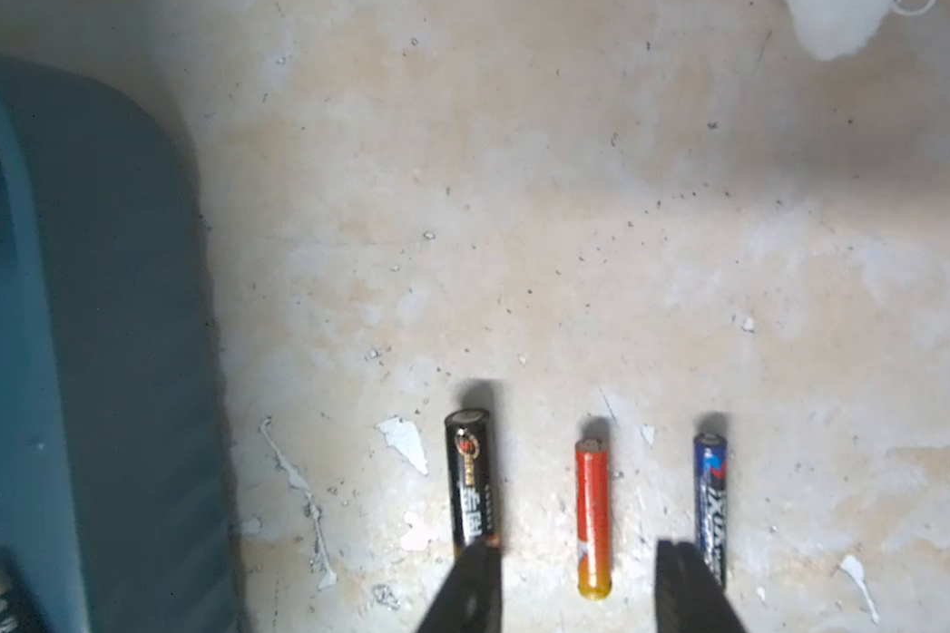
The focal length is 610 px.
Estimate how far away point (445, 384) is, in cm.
19.3
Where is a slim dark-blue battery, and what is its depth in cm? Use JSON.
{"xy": [710, 444], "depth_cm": 17.6}
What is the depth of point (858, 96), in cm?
17.3
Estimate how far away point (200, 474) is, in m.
0.187
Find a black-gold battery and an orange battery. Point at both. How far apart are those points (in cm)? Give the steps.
Black-gold battery: pixel (469, 422), depth ≈ 18.2 cm
Orange battery: pixel (590, 452), depth ≈ 18.0 cm
Gap in the image plane ≈ 3.7 cm
Depth gap = 18.2 − 18.0 = 0.2 cm
Total distance = √(gap in the image plane² + depth gap²) = √(3.7² + 0.2²) = 3.7 cm
